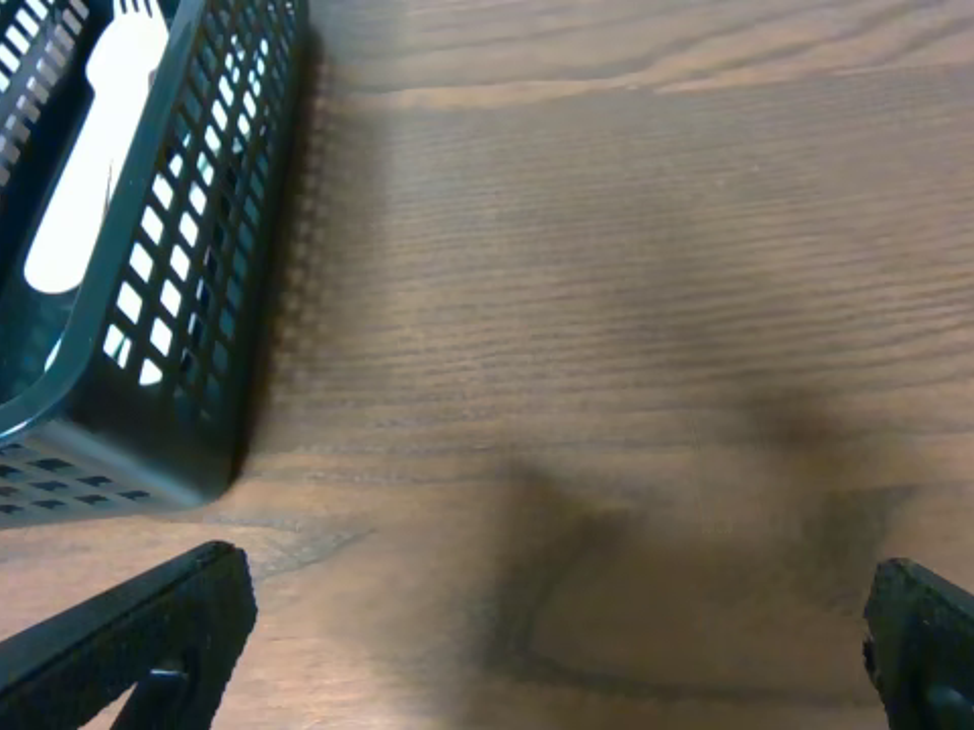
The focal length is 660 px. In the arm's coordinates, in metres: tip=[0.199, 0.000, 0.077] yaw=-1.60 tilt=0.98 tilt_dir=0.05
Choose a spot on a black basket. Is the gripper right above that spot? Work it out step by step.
Black basket: at (80, 388)
Going straight down, the gripper lands at: (589, 674)
Gap right in the picture ≈ -0.102 m
Gap up in the picture ≈ 0.046 m
Picture right, in the arm's axes = (cos(yaw), sin(yaw)) = (cos(-1.60), sin(-1.60)) = (-0.029, -1.000)
Picture up, in the arm's axes = (-sin(yaw), cos(yaw)) = (1.000, -0.029)
Move = gap right · picture right + gap up · picture up = -0.102 · (-0.029, -1.000) + 0.046 · (1.000, -0.029) = (0.049, 0.101) m
New position = tip + move = (0.199, 0.000) + (0.049, 0.101) = (0.248, 0.101) m
Distance to move = √(0.049² + 0.101²) = 0.112 m
Lined up (within 0.02 m)? 0.112 ≥ 0.02, so no
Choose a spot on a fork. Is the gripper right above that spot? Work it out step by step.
Fork: at (134, 39)
Going straight down, the gripper lands at: (589, 674)
Gap right in the picture ≈ -0.212 m
Gap up in the picture ≈ 0.272 m
Picture right, in the arm's axes = (cos(yaw), sin(yaw)) = (cos(-1.60), sin(-1.60)) = (-0.029, -1.000)
Picture up, in the arm's axes = (-sin(yaw), cos(yaw)) = (1.000, -0.029)
Move = gap right · picture right + gap up · picture up = -0.212 · (-0.029, -1.000) + 0.272 · (1.000, -0.029) = (0.278, 0.204) m
New position = tip + move = (0.199, 0.000) + (0.278, 0.204) = (0.477, 0.204) m
Distance to move = √(0.278² + 0.204²) = 0.345 m
Lined up (within 0.02 m)? 0.345 ≥ 0.02, so no
